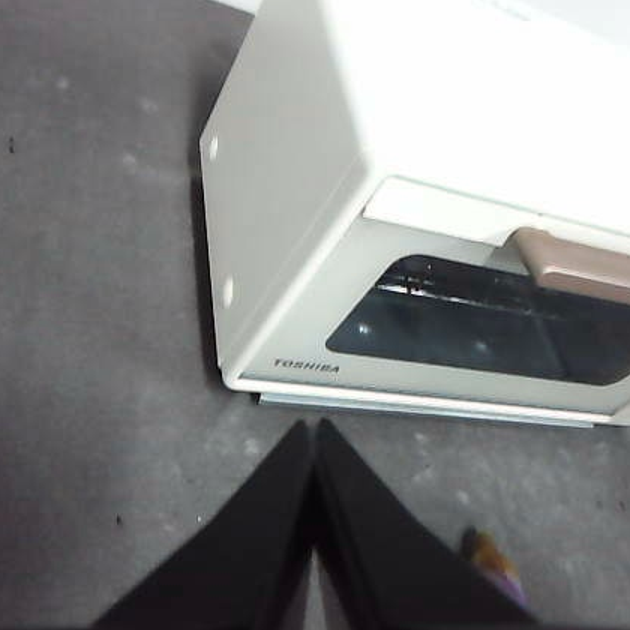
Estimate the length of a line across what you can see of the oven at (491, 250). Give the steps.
True size ≈ 26.8 cm
Edges: (478, 418), (510, 5)
Size in pixels = √((510 - 478)² + (418 - 5)²) = 414 px
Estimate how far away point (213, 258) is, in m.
0.422
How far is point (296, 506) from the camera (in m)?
0.089
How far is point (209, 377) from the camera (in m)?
0.412
